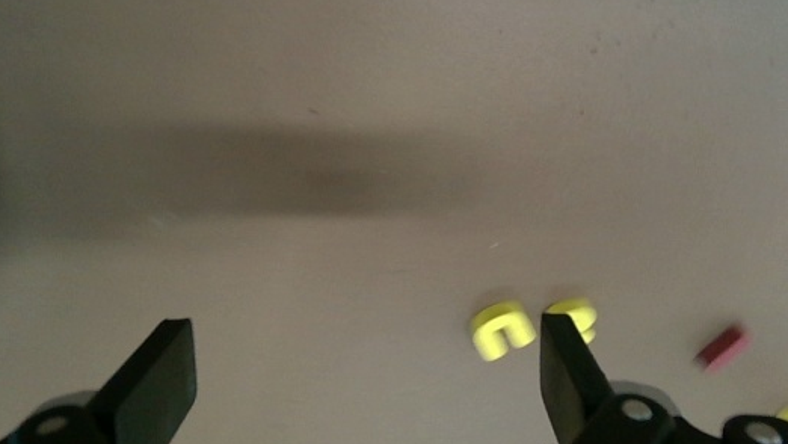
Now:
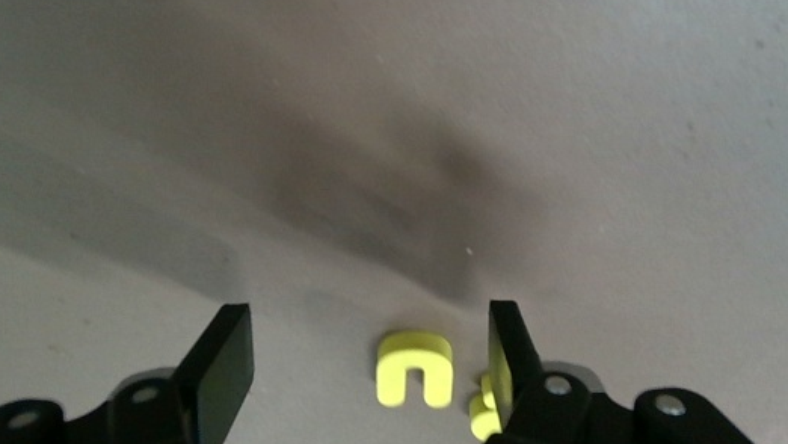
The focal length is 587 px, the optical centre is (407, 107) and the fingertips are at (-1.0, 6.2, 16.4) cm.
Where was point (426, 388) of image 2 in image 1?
[513, 337]
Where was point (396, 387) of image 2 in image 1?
[492, 346]
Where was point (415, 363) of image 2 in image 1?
[500, 325]
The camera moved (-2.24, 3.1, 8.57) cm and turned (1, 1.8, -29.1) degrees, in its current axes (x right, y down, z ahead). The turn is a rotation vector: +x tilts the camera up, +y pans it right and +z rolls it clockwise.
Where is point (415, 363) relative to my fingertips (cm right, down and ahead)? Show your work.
Same point in image 1: (500, 325)
Lens distortion: small
Without the rotation = (500, 325) rotated by (-1, -1.8, 29.1) degrees = (362, 349)
Parallax in x = 362 − 415 = -53 px
Pixels from centre = 362 − 407 = -45 px
Depth = (focal length × move right − pixels from centre × move ahead) ÷ parallax = (587 × (-2.24) − (-45) × 8.57) ÷ (-53) = (-1314.88 − (-385.65)) ÷ (-53) = -929.23 ÷ (-53) = 17.5 cm
Right of the camera = (x − centre x) × depth ÷ focal length = (415 − 407) × 17.5 ÷ 587 = 0.2 cm
Down from the camera = (y − centre y) × depth ÷ focal length = (363 − 107) × 17.5 ÷ 587 = 7.6 cm
Offset = (right, down, depth) − fingertips = (0.2, 7.6, 17.5) − (-1.0, 6.2, 16.4) = (1.2, 1.4, 1.1) cm
Between the fingers? maybe
